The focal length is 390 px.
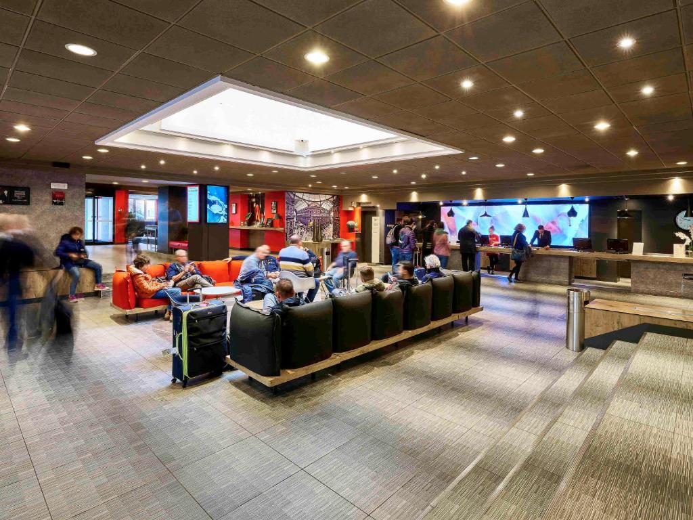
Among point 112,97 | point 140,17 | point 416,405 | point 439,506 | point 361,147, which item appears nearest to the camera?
point 439,506

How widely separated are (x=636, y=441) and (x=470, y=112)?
4.09 meters

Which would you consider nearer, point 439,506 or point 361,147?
point 439,506

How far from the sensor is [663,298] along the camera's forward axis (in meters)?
9.33

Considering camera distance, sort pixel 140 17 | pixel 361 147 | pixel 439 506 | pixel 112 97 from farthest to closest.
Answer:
pixel 361 147 → pixel 112 97 → pixel 140 17 → pixel 439 506

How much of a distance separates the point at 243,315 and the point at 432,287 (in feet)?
9.71

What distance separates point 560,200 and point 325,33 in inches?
494

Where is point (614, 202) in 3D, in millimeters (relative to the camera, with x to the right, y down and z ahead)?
(8259, -1765, 12055)

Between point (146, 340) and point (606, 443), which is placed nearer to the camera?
point (606, 443)

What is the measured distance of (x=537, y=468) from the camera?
8.48 ft

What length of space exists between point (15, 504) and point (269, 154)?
8.83 meters

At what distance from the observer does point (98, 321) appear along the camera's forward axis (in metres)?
6.73

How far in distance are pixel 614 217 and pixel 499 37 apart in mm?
11516

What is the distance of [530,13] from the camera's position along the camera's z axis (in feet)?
8.80

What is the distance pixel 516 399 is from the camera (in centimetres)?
393

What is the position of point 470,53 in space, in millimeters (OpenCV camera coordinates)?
(1055, -1756, 3318)

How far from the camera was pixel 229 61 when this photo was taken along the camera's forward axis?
11.6 feet

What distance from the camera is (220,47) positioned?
10.6 feet

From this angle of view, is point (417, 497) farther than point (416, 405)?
No

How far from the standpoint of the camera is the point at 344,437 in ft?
10.5

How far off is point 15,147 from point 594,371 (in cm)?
1015

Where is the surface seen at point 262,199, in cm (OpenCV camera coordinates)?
(-397, -288, 1858)

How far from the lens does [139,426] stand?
3.32m
